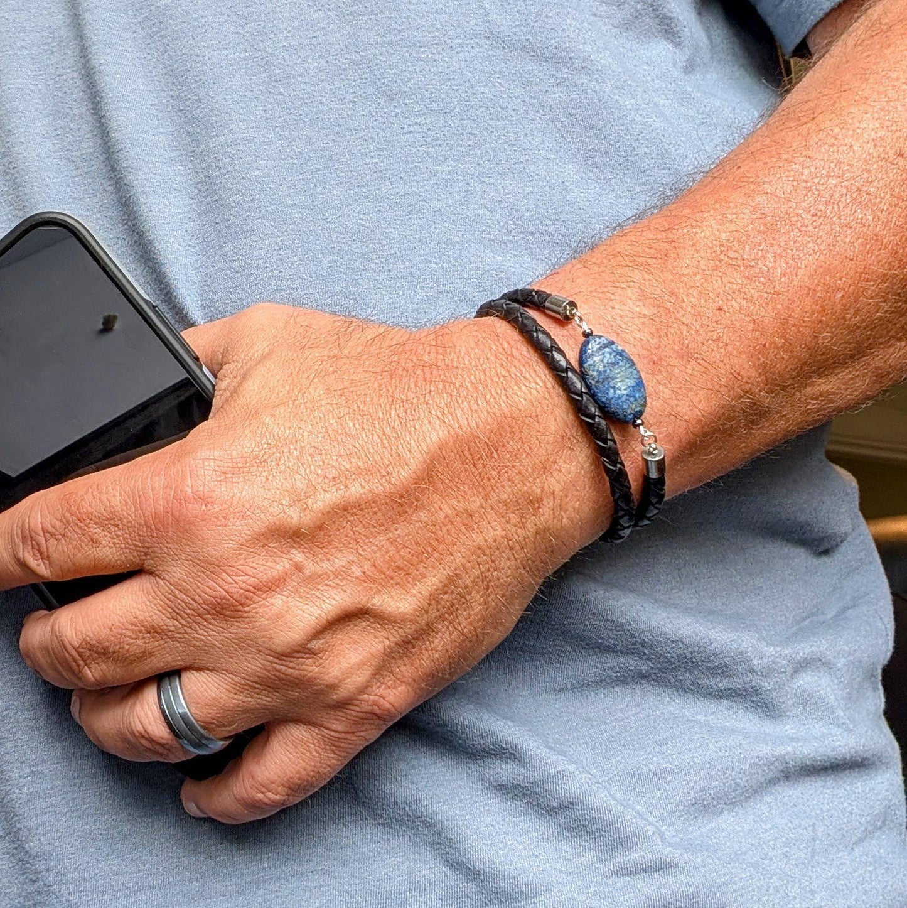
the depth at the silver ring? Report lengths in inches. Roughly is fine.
13 in
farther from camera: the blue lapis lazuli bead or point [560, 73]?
Point [560, 73]
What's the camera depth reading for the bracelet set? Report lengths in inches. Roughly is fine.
14 in
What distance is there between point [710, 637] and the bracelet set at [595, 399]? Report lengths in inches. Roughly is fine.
4 in
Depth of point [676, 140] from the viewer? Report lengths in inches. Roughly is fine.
16 in
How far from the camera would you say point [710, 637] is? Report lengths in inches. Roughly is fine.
15 in
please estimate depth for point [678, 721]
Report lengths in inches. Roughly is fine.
15 in
